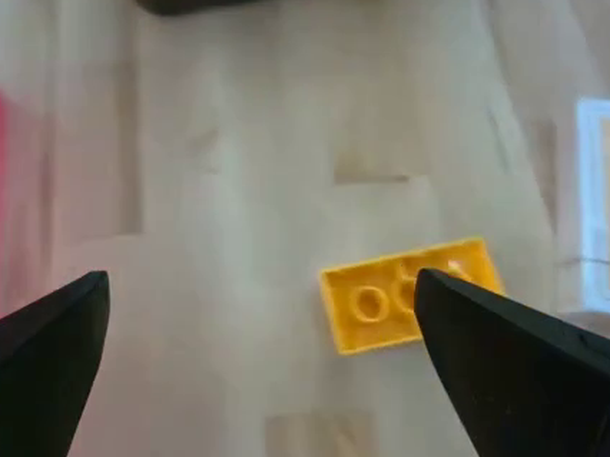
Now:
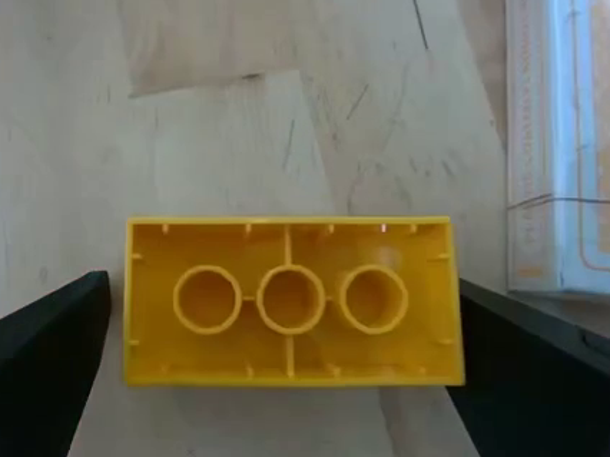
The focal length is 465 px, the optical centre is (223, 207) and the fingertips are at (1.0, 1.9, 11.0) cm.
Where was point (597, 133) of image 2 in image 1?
[609, 226]
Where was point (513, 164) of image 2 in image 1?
[559, 240]
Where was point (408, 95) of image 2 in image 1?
[495, 197]
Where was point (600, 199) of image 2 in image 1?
out of view
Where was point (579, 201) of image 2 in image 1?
[597, 261]
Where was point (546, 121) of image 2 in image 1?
[578, 217]
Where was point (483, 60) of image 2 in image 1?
[540, 180]
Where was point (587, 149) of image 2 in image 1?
[603, 234]
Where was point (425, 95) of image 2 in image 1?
[506, 198]
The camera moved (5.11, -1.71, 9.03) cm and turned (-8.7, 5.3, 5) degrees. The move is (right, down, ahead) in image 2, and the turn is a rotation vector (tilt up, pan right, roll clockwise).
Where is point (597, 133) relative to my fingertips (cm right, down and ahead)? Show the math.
Same point in image 1: (609, 226)
Lens distortion: too large to triangulate
Depth by eye ≈ 9.6 cm
Right of the camera ≈ 7.9 cm
Down from the camera ≈ -1.6 cm
From the fingertips = (right, down, depth) - fingertips = (7.9, -1.6, 9.6) - (1.0, 1.9, 11.0) = (6.9, -3.5, -1.4) cm
Is that point where the fingertips would close? no
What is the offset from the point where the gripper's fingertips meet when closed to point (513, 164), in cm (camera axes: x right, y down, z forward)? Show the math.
Same point in image 1: (559, 240)
Lens distortion: small, but the parallax is too slight for a reliable depth
Depth by eye ≈ 11.3 cm
Right of the camera = (x - centre x) * depth / focal length = (513 - 223) * 11.3 / 465 = 7.0 cm
Down from the camera = (y - centre y) * depth / focal length = (164 - 207) * 11.3 / 465 = -1.0 cm
From the fingertips = (right, down, depth) - fingertips = (7.0, -1.0, 11.3) - (1.0, 1.9, 11.0) = (6.0, -2.9, 0.3) cm
Is that point where the fingertips would close? no
